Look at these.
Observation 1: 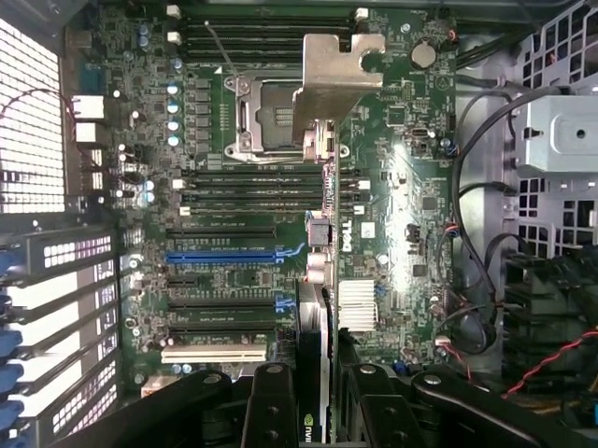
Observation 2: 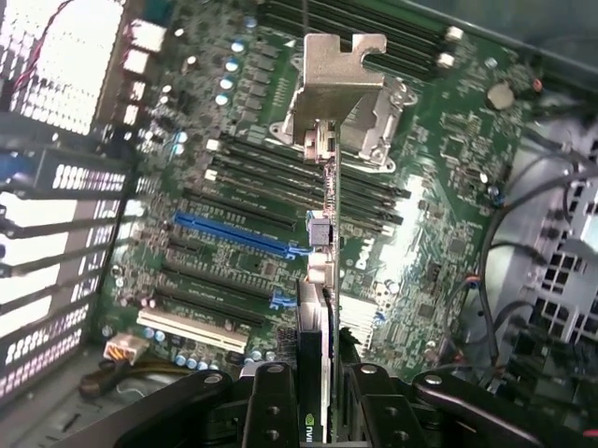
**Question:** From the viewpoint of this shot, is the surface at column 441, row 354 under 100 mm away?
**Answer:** No

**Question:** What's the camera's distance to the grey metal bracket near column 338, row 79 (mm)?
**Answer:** About 106 mm

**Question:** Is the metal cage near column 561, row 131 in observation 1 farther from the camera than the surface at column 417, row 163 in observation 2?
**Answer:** No

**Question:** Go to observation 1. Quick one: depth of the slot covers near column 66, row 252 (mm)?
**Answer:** About 233 mm

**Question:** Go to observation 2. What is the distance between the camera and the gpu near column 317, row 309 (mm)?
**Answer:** About 137 mm

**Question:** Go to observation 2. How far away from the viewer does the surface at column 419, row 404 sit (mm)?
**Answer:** About 97 mm

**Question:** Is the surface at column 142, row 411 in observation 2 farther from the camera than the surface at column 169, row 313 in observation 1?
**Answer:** No

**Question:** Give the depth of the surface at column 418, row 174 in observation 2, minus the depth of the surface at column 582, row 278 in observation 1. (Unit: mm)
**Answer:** 57 mm

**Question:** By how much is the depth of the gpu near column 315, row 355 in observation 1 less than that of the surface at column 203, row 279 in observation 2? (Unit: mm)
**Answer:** 159 mm

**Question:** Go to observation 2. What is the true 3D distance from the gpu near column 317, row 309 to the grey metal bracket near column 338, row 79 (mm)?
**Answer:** About 80 mm

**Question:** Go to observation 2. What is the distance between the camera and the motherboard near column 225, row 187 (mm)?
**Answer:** About 286 mm

